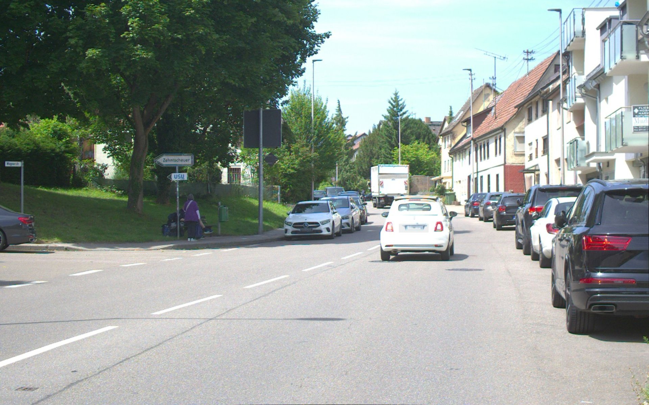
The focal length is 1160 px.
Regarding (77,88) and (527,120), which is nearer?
(77,88)

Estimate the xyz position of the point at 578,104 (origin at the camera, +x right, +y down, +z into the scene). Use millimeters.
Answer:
(12916, -4700, 58423)

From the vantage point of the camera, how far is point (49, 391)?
901 centimetres

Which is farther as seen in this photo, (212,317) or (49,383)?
(212,317)

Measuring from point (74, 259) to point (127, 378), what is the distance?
64.2 ft

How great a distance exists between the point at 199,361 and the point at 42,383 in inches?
67.2

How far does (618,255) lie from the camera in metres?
11.8

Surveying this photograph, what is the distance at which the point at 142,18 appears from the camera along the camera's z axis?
1415 inches

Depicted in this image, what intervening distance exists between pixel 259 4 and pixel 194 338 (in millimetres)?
34284

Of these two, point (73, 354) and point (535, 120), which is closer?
point (73, 354)

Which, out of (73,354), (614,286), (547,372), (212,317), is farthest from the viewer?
(212,317)

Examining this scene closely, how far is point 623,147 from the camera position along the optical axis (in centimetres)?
3948

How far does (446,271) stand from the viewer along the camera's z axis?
900 inches

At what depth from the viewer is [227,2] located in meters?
38.9

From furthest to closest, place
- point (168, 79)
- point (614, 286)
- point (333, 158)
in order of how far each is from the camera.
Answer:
point (333, 158) → point (168, 79) → point (614, 286)

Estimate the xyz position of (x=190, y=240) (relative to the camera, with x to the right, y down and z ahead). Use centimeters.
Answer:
(-429, 136, 3761)

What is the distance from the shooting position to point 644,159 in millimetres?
43488

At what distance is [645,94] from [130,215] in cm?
1867

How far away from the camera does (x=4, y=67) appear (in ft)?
125

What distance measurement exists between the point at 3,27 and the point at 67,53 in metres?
2.16

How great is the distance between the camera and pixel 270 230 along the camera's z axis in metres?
45.1

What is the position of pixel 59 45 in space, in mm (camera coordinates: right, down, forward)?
(-8667, -5015, 38178)

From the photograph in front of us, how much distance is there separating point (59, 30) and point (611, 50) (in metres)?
24.0
